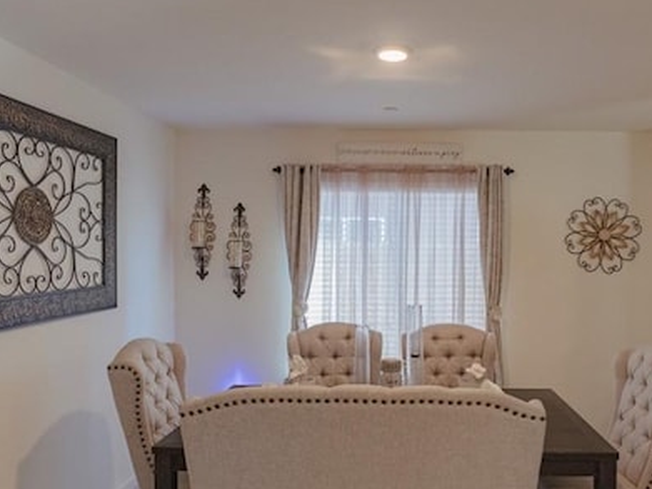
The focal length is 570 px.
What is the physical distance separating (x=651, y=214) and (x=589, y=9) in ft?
8.65

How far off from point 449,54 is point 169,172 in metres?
2.58

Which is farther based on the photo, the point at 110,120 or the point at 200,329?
the point at 200,329

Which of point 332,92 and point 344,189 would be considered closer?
point 332,92

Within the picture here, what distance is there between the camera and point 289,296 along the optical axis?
4458 mm

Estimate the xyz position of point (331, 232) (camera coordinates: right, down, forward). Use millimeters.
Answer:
(50, -87, 4363)

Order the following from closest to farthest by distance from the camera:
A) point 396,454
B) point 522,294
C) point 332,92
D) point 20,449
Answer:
point 396,454, point 20,449, point 332,92, point 522,294

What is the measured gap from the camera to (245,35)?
8.20 ft

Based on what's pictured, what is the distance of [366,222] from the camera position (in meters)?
4.32

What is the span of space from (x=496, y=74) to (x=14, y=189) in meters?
2.35

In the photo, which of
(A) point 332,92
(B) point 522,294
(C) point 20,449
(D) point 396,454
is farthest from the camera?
(B) point 522,294

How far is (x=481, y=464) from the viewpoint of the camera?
179 cm

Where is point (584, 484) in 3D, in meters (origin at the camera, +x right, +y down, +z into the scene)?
(1.12, 1.04, 2.33)

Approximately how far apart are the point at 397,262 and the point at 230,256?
1.27 metres

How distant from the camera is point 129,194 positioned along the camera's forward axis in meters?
3.87

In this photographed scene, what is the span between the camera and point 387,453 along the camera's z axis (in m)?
1.83

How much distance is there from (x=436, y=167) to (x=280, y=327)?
1.72 meters

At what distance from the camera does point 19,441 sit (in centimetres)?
279

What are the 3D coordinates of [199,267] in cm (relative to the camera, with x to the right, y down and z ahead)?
(-96, 18, 456)

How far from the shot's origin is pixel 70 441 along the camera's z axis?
319 cm

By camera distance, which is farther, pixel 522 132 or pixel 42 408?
pixel 522 132

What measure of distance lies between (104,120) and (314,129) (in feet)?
4.87

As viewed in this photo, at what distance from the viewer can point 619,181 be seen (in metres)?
4.17
